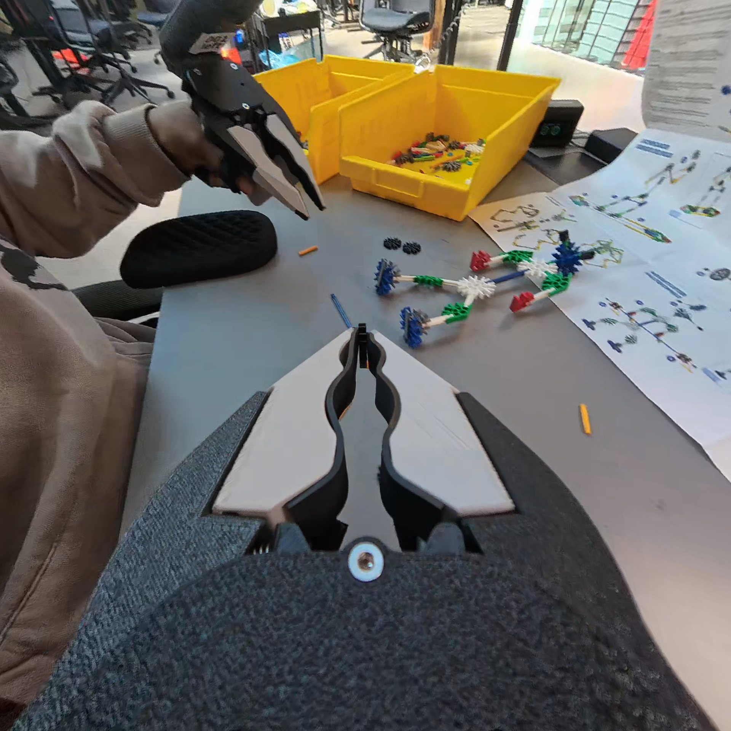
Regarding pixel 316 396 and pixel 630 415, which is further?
pixel 630 415

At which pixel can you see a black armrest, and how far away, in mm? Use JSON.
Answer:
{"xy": [198, 247], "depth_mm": 370}

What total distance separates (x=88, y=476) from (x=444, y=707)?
0.26 m

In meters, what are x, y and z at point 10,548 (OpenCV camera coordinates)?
(-0.199, 0.103, 0.172)

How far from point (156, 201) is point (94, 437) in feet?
0.95

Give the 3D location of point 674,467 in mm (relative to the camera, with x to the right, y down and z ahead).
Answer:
(221, 73, 219)

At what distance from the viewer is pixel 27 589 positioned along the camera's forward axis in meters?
0.17

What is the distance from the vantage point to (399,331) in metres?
0.31

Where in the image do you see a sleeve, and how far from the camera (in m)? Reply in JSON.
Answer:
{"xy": [59, 190], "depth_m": 0.314}

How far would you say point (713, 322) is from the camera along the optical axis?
0.981 feet

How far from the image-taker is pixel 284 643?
43mm

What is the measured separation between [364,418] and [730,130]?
1.584ft

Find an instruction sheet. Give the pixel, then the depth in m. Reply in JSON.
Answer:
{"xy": [640, 276], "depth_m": 0.342}

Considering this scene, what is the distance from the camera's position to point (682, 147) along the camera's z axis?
374 mm

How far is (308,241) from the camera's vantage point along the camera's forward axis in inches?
15.98

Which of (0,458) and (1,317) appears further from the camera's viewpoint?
(1,317)

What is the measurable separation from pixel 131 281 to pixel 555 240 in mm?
514

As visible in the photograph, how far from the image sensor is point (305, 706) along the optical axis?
0.04m

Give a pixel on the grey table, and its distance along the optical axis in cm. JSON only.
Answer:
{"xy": [245, 356], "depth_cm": 29.4}

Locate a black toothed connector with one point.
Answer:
[361, 345]

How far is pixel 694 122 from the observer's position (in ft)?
1.15

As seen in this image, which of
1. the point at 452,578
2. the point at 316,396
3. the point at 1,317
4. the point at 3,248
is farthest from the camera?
the point at 3,248
